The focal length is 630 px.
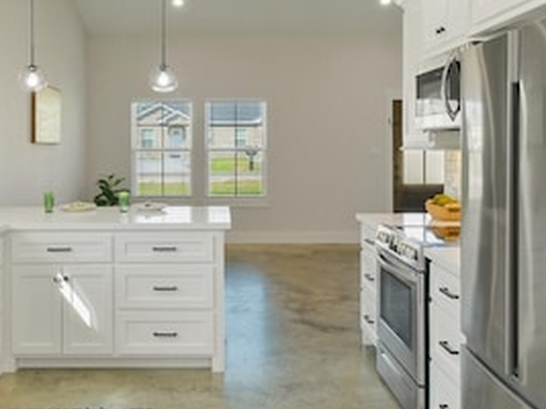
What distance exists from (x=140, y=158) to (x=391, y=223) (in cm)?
566

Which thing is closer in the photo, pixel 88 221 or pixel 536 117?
pixel 536 117

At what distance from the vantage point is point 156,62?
880 cm

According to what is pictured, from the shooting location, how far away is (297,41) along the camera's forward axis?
29.2ft

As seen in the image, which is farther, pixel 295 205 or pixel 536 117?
pixel 295 205

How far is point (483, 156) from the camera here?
83.5 inches

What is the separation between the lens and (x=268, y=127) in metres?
8.95

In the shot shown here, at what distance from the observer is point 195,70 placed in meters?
8.79

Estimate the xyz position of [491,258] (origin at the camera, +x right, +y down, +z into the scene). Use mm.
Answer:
(673, 161, 2077)

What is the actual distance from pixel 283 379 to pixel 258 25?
591 centimetres

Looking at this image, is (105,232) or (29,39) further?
(29,39)

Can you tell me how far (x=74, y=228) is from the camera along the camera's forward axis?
3.68 meters

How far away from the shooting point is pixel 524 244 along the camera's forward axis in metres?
1.89

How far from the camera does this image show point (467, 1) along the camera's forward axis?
9.57 feet

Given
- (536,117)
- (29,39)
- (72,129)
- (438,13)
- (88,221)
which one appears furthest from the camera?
(72,129)

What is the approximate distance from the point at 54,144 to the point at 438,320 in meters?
5.02

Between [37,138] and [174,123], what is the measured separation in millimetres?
3062

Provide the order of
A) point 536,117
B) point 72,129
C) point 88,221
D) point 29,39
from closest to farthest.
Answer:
point 536,117 → point 88,221 → point 29,39 → point 72,129

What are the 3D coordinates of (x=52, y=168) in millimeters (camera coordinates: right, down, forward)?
(-2454, -402, 6759)

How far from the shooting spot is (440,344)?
2.94 meters

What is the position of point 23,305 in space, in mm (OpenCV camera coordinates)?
(-1520, 607, 3750)

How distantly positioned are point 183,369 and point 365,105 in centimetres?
589

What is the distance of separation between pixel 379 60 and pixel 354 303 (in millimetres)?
4323
